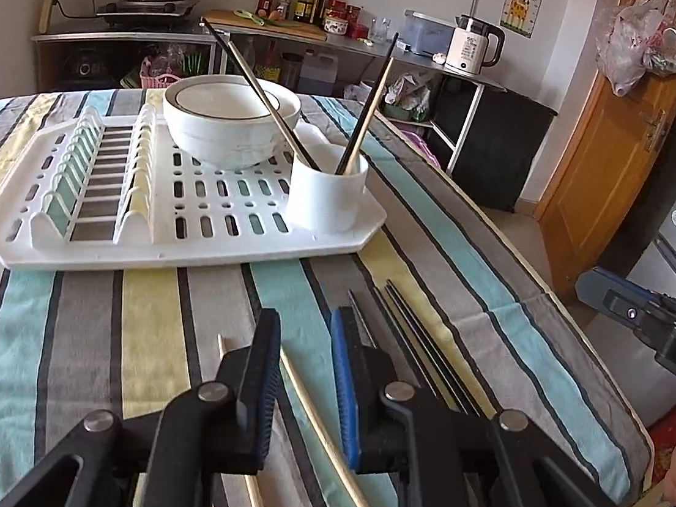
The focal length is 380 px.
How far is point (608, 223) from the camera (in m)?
1.191
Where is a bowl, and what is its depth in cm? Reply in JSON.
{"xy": [218, 120], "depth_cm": 34.2}
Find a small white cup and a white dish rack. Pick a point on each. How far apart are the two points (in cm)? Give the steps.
Small white cup: at (324, 202), depth: about 32.3 cm
White dish rack: at (96, 194), depth: about 32.8 cm
Offset across the image: about 22.1 cm
Depth offset = 32.8 - 32.3 = 0.5 cm
Distance = sqrt(offset across the image^2 + depth offset^2) = sqrt(22.1^2 + 0.5^2) = 22.1 cm
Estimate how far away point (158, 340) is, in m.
0.230
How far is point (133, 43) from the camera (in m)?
1.233
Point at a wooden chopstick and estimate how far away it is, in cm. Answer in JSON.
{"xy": [300, 150], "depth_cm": 33.2}
